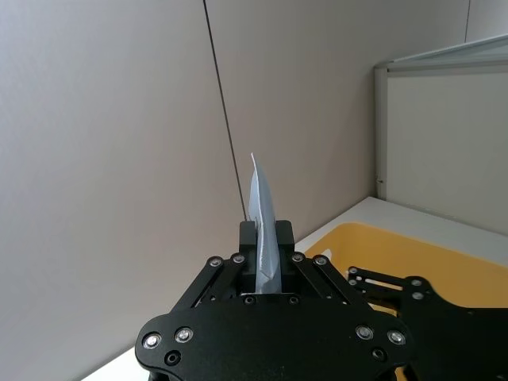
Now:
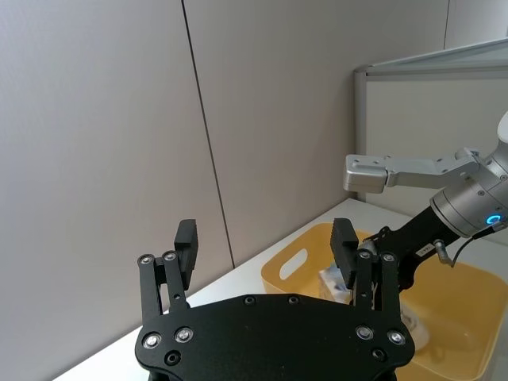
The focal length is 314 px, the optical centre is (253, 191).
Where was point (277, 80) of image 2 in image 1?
[297, 79]
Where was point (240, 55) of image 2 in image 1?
[260, 54]
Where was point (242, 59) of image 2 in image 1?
[263, 58]
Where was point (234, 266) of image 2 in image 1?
hidden
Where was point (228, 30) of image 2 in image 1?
[249, 30]
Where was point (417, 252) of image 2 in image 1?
moved
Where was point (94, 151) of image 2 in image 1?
[119, 154]
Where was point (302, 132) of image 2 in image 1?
[321, 130]
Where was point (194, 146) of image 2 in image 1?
[216, 147]
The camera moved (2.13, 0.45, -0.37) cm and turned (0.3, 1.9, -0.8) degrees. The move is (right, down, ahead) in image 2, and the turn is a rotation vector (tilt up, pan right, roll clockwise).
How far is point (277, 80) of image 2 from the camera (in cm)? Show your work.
Match in image 1: (297, 79)
Lens distortion: small
Corrected for the turn = (297, 79) rotated by (-0.3, -1.9, 0.8) degrees = (288, 82)
Shift in x = 288 - 277 = 11 px
Pixels from centre = 288 - 253 = 35 px
Depth = (focal length * move right - pixels from centre * move ahead) / shift = (314 * 2.13 - 35 * (-0.37)) / 11 = (668.82 - (-12.95)) / 11 = 681.77 / 11 = 62.0 cm
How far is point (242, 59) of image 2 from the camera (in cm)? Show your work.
Match in image 1: (263, 58)
Lens distortion: small
Corrected for the turn = (263, 58) rotated by (-0.3, -1.9, 0.8) degrees = (254, 60)
Shift in x = 254 - 242 = 12 px
Pixels from centre = 254 - 253 = 1 px
Depth = (focal length * move right - pixels from centre * move ahead) / shift = (314 * 2.13 - 1 * (-0.37)) / 12 = (668.82 - (-0.37)) / 12 = 669.19 / 12 = 55.8 cm
